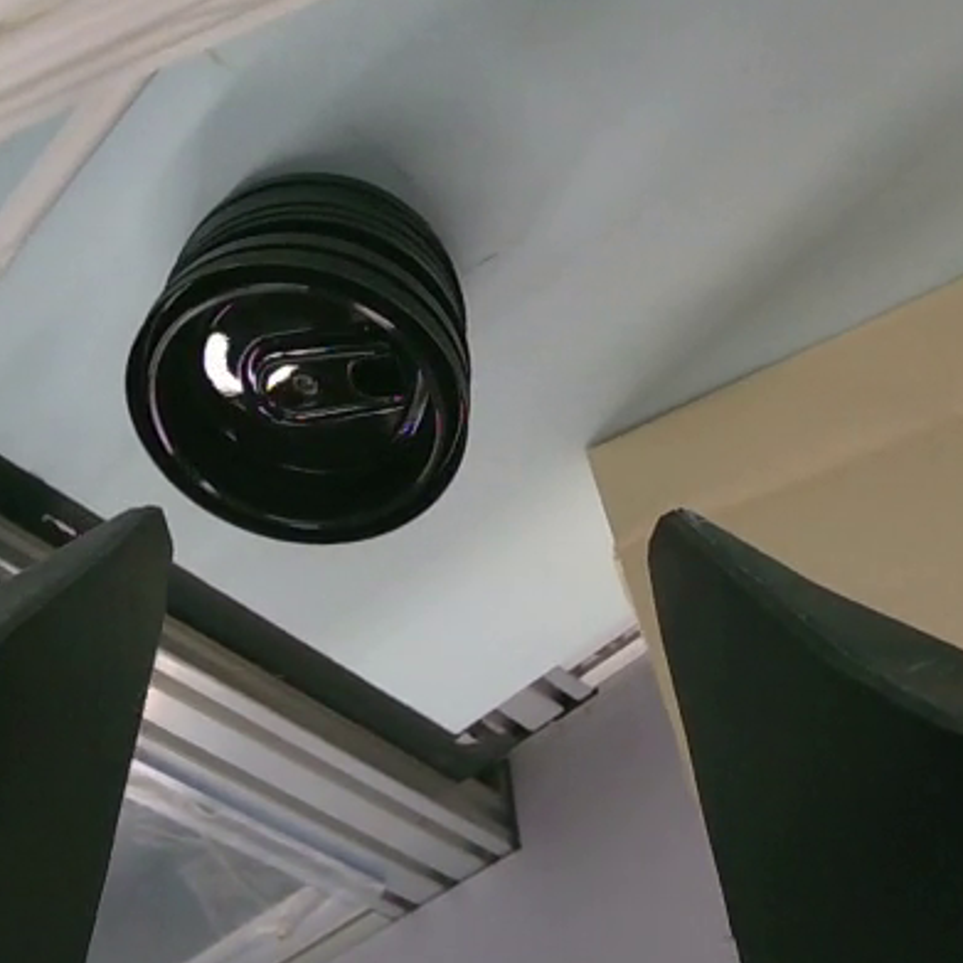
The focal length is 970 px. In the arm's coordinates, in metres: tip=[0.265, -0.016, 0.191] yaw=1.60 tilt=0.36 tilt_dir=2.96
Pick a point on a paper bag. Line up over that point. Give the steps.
Paper bag: at (944, 528)
Where the gripper would land: (378, 266)
Gap right in the image ≈ 0.154 m
Gap up in the image ≈ -0.074 m
Image right, in the arm's axes = (cos(yaw), sin(yaw)) = (cos(1.60), sin(1.60)) = (-0.029, 1.000)
Image up, in the arm's axes = (-sin(yaw), cos(yaw)) = (-1.000, -0.029)
Move = gap right · image right + gap up · image up = 0.154 · (-0.029, 1.000) + (-0.074) · (-1.000, -0.029) = (0.070, 0.156) m
Goal = tip + move = (0.265, -0.016) + (0.070, 0.156) = (0.335, 0.140) m
Length of the move = √(0.070² + 0.156²) = 0.171 m
Lined up to begin with (within 0.02 m)? 0.171 ≥ 0.02, so no
